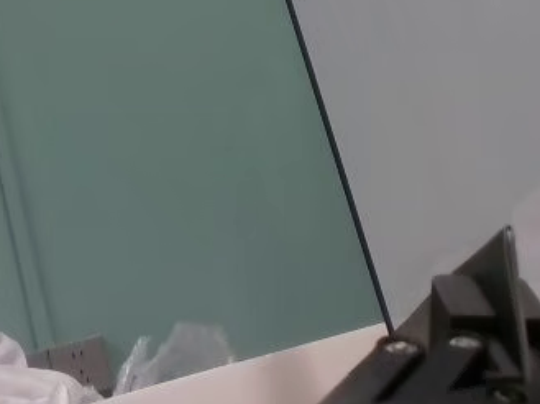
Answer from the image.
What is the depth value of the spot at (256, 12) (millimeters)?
1715
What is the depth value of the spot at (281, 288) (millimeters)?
1633
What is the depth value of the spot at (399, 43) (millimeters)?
665
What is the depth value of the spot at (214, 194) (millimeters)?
1642
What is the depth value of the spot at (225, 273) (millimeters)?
1621
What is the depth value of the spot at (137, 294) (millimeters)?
1590
